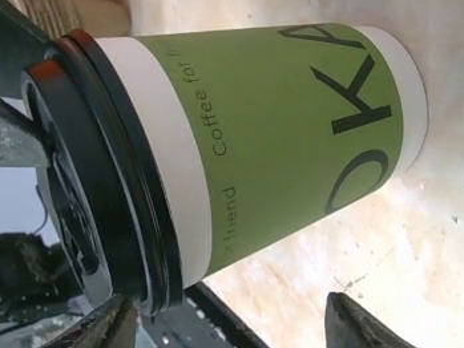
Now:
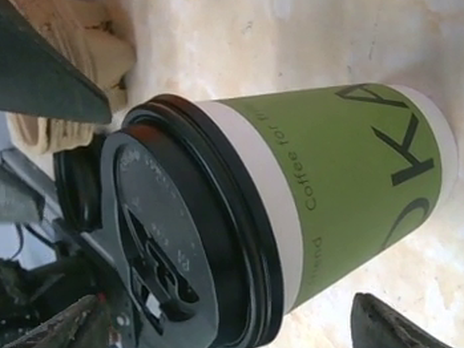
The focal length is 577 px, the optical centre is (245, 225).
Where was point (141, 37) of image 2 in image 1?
out of view
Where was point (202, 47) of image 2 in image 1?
out of view
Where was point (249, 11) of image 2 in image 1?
out of view
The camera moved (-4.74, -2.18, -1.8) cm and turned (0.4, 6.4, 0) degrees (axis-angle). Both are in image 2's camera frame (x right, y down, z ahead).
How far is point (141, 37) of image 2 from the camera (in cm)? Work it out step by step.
In image 1: out of view, so can't triangulate
Depth by eye ≈ 40.1 cm
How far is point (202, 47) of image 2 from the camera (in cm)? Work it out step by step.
In image 1: out of view, so can't triangulate
Depth by eye ≈ 34.6 cm
